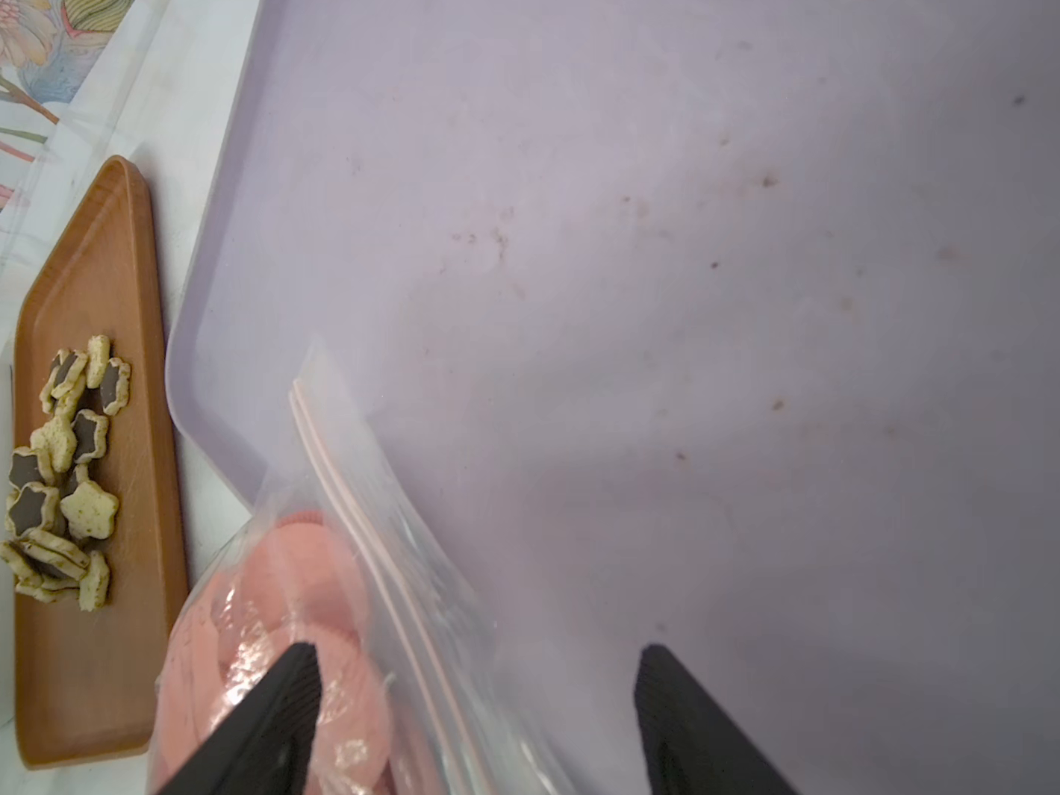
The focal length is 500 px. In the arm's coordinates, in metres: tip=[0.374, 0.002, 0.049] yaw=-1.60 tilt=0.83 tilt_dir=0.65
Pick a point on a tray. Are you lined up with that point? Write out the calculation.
Tray: at (708, 278)
Where the gripper would land if it went straight down: (558, 637)
Gap right in the image ~ 0.039 m
Gap up in the image ~ 0.076 m
Image right, in the arm's axes = (cos(yaw), sin(yaw)) = (cos(-1.60), sin(-1.60)) = (-0.029, -1.000)
Image up, in the arm's axes = (-sin(yaw), cos(yaw)) = (1.000, -0.029)
Move = gap right * image right + gap up * image up = 0.039 * (-0.029, -1.000) + 0.076 * (1.000, -0.029) = (0.075, -0.041) m
Goal = tip + move = (0.374, 0.002) + (0.075, -0.041) = (0.449, -0.039) m
Distance to move = sqrt(0.075**2 + (-0.041)**2) = 0.085 m
Lined up (within 0.02 m)? 0.085 >= 0.02, so no
